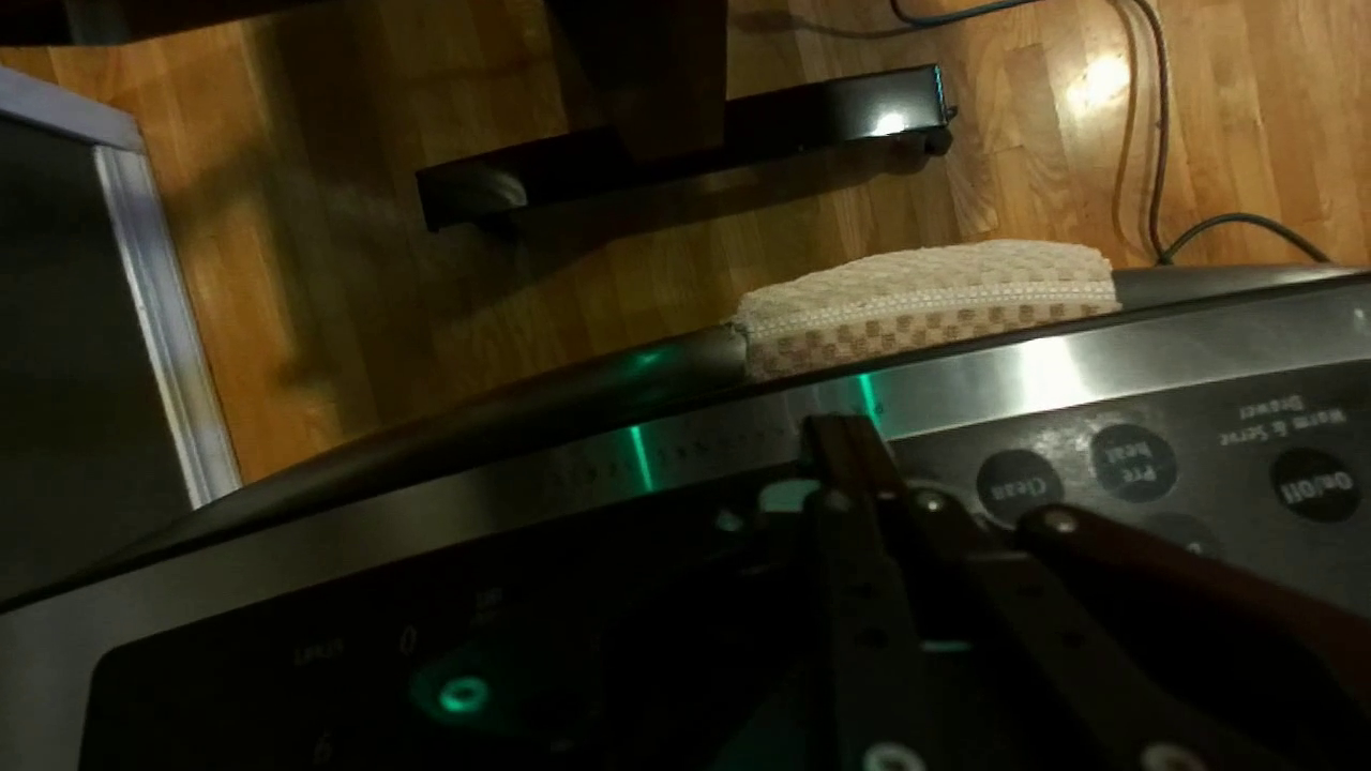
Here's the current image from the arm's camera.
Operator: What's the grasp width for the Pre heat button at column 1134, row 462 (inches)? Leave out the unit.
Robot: 0.7
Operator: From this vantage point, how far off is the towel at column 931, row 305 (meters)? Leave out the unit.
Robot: 0.323
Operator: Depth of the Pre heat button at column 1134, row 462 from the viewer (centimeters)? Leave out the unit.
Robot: 17.5
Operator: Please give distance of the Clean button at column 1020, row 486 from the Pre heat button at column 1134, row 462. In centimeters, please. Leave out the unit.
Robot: 2.6
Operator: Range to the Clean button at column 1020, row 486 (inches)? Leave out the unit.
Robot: 6.9
